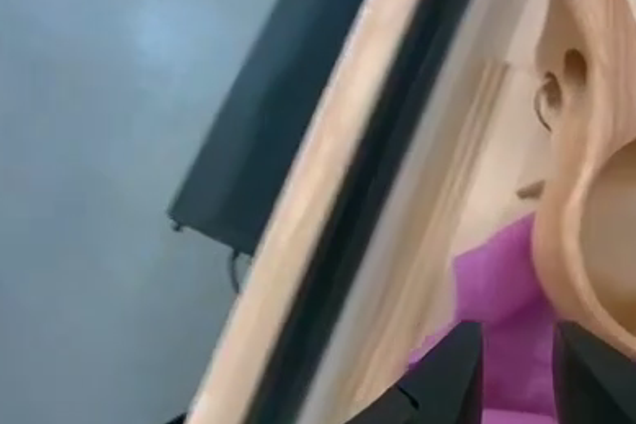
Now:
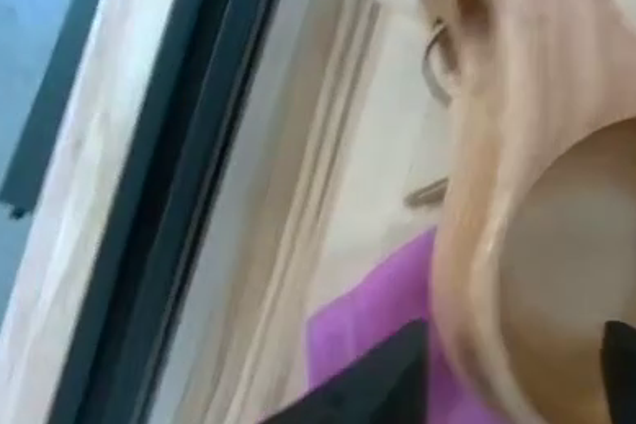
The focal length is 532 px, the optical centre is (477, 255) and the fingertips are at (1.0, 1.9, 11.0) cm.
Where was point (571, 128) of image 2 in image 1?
[631, 130]
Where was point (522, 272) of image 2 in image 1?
[594, 241]
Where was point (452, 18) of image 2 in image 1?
[560, 70]
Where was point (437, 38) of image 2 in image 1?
[545, 87]
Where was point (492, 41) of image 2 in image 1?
[587, 79]
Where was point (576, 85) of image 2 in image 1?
[634, 106]
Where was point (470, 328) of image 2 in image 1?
[563, 270]
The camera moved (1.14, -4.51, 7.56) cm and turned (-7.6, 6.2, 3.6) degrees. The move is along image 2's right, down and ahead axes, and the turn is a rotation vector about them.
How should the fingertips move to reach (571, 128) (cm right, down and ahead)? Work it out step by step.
Same point in image 1: (631, 130)
Lens distortion: small
Corrected for the turn = (631, 130) rotated by (7.6, -6.2, -3.6) degrees = (565, 49)
Disparity in y = 49 - 128 = -79 px
Pixels from centre = 49 - 255 = -206 px
Depth = (focal length * move down - pixels from centre * move ahead) / disparity = (532 * (-4.51) - (-206) * 7.56) / (-79) = (-2399.32 - (-1557.36)) / (-79) = -841.96 / (-79) = 10.7 cm
Right of the camera = (x - centre x) * depth / focal length = (571 - 477) * 10.7 / 532 = 1.9 cm
Down from the camera = (y - centre y) * depth / focal length = (128 - 255) * 10.7 / 532 = -2.6 cm
Offset = (right, down, depth) - fingertips = (1.9, -2.6, 10.7) - (1.0, 1.9, 11.0) = (0.9, -4.5, -0.3) cm
Between the fingers? no
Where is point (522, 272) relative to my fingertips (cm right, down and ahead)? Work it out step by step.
Same point in image 1: (594, 241)
Lens distortion: small
Corrected for the turn = (594, 241) rotated by (7.6, -6.2, -3.6) degrees = (533, 165)
Disparity in y = 165 - 272 = -107 px
Pixels from centre = 165 - 255 = -90 px
Depth = (focal length * move down - pixels from centre * move ahead) / disparity = (532 * (-4.51) - (-90) * 7.56) / (-107) = (-2399.32 - (-680.4)) / (-107) = -1718.92 / (-107) = 16.1 cm
Right of the camera = (x - centre x) * depth / focal length = (522 - 477) * 16.1 / 532 = 1.4 cm
Down from the camera = (y - centre y) * depth / focal length = (272 - 255) * 16.1 / 532 = 0.5 cm
Offset = (right, down, depth) - fingertips = (1.4, 0.5, 16.1) - (1.0, 1.9, 11.0) = (0.4, -1.4, 5.1) cm
Between the fingers? no
